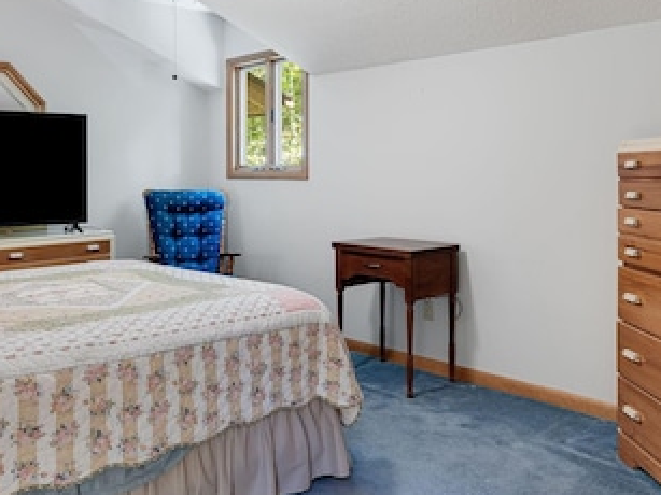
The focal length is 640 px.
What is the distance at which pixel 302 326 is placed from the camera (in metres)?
2.45

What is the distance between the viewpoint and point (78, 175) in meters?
4.36

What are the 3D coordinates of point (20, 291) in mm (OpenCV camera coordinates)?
(-1260, 177, 2507)

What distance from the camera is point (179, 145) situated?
527 cm

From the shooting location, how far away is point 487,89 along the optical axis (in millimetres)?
3624

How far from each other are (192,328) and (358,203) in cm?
241

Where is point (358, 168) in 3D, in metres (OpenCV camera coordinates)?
(0.18, -0.54, 4.34)

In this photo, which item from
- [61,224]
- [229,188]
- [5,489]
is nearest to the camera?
[5,489]

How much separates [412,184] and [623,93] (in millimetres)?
1310

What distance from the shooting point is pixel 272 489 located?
2367 millimetres

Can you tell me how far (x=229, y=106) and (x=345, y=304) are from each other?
1.93 m

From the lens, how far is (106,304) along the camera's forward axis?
2332mm

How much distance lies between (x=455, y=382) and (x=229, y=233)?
231cm

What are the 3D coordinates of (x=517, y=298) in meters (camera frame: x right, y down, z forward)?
(1.01, 0.26, 3.65)

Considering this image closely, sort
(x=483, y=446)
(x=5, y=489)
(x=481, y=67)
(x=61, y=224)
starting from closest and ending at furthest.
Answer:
(x=5, y=489) → (x=483, y=446) → (x=481, y=67) → (x=61, y=224)

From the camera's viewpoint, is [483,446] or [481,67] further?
[481,67]

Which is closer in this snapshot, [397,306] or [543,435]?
[543,435]

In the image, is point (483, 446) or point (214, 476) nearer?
point (214, 476)

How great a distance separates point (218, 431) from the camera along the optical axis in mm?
2159

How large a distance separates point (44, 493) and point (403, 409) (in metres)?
2.06

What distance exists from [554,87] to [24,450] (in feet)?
9.62

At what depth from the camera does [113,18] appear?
450 cm

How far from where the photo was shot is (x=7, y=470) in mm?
1634
